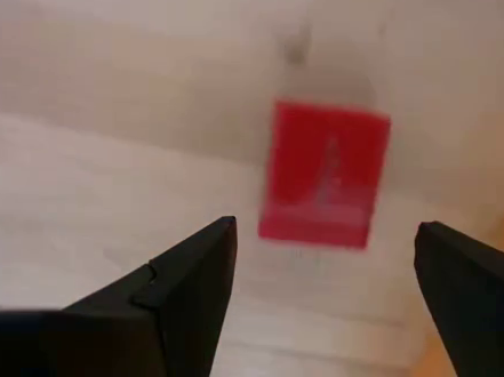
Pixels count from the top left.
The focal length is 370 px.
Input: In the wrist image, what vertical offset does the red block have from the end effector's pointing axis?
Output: up by 0.004 meters
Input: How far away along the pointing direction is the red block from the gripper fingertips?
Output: roughly 0.036 meters
